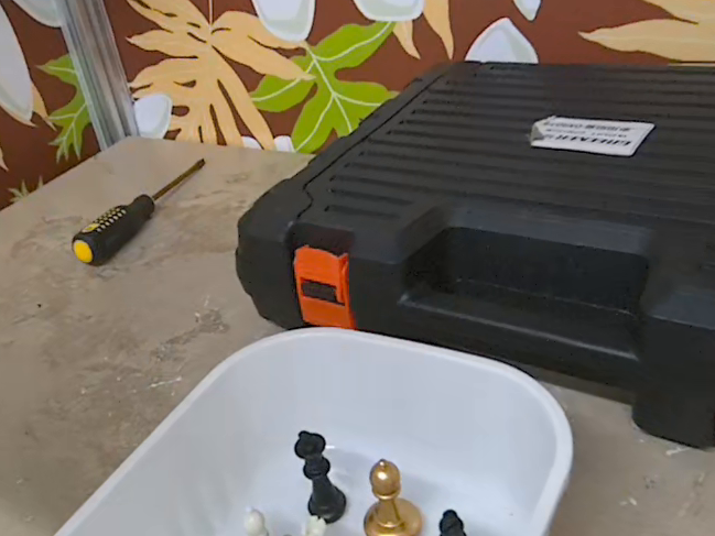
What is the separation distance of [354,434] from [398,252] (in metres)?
0.09

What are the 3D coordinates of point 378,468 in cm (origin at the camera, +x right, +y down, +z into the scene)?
(0.7, 8.0, 31.2)

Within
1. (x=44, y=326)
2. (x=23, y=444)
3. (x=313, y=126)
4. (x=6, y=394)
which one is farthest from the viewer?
(x=313, y=126)

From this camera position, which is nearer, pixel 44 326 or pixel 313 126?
pixel 44 326

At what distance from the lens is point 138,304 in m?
0.53

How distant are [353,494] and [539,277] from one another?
14.2 cm

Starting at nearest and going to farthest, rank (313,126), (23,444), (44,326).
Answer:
(23,444) < (44,326) < (313,126)

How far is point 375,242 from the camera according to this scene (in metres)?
0.40

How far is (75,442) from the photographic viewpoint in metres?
0.42

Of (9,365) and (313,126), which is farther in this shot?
(313,126)

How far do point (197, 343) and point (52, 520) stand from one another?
0.15 m

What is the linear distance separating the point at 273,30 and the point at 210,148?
0.419ft

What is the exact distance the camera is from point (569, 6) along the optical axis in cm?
57.6

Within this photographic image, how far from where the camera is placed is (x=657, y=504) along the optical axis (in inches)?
12.97

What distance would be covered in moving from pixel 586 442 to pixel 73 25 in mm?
709

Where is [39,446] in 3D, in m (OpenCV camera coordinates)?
(-0.190, 0.099, 0.418)

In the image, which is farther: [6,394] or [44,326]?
[44,326]

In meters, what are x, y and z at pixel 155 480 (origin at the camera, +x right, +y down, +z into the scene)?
(-0.088, 0.086, 0.307)

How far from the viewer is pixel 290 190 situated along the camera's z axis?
0.46 m

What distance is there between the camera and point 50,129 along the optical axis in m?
0.83

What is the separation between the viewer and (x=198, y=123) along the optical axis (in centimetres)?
84.0

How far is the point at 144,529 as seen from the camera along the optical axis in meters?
0.30

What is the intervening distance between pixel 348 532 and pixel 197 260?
29.4 cm
